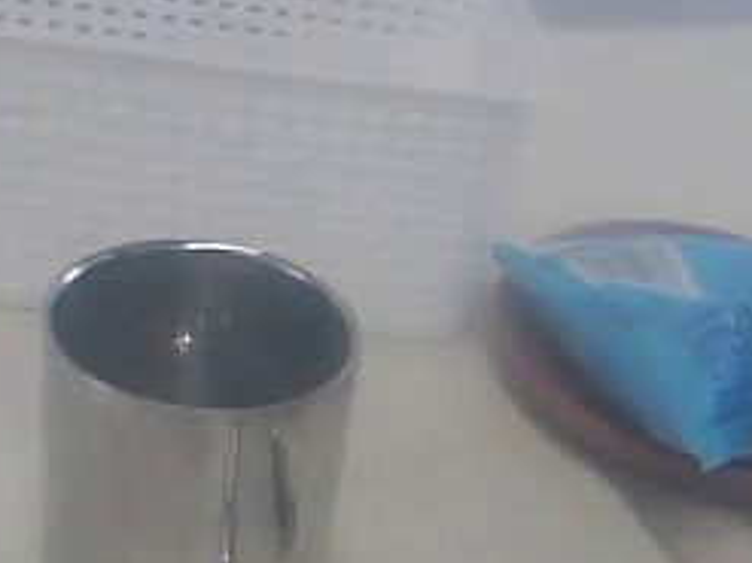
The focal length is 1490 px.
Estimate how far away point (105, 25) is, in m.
0.57
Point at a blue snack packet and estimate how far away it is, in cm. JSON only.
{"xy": [689, 327], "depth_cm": 42.7}
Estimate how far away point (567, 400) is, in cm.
45.7
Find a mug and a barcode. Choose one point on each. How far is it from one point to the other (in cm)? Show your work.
Mug: at (202, 360), depth ≈ 36.3 cm
Barcode: at (628, 260), depth ≈ 46.8 cm
Difference in the image plane ≈ 11.7 cm
Depth difference = 46.8 - 36.3 = 10.5 cm
Total distance = √(difference in the image plane² + depth difference²) = √(11.7² + 10.5²) = 15.7 cm
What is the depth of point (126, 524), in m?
0.33
